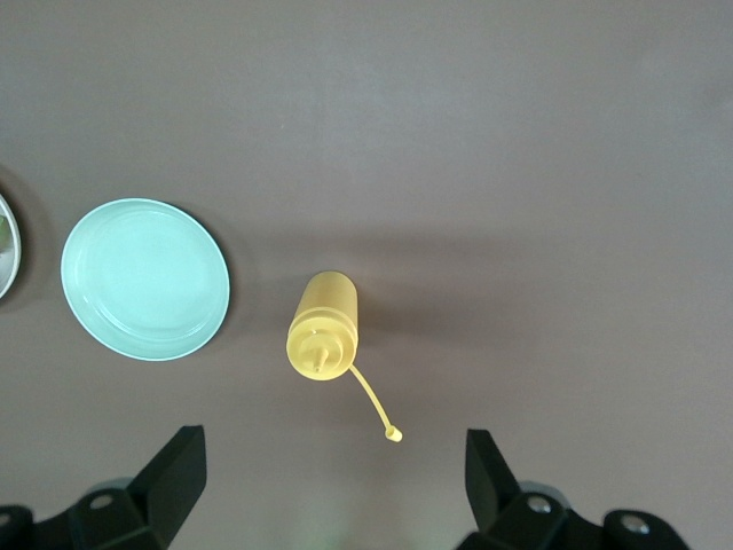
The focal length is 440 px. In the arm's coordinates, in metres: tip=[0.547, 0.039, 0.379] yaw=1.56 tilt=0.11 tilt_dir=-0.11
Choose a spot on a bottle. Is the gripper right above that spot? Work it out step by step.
Bottle: at (324, 327)
Going straight down, the gripper lands at: (360, 255)
Gap right in the picture ~ -0.029 m
Gap up in the picture ~ -0.034 m
Picture right, in the arm's axes = (cos(yaw), sin(yaw)) = (cos(1.56), sin(1.56)) = (0.011, 1.000)
Picture up, in the arm's axes = (-sin(yaw), cos(yaw)) = (-1.000, 0.011)
Move = gap right * picture right + gap up * picture up = -0.029 * (0.011, 1.000) + (-0.034) * (-1.000, 0.011) = (0.034, -0.029) m
Target = tip + move = (0.547, 0.039) + (0.034, -0.029) = (0.581, 0.010) m
Distance to move = sqrt(0.034**2 + (-0.029)**2) = 0.045 m
Lined up (within 0.02 m)? 0.045 >= 0.02, so no
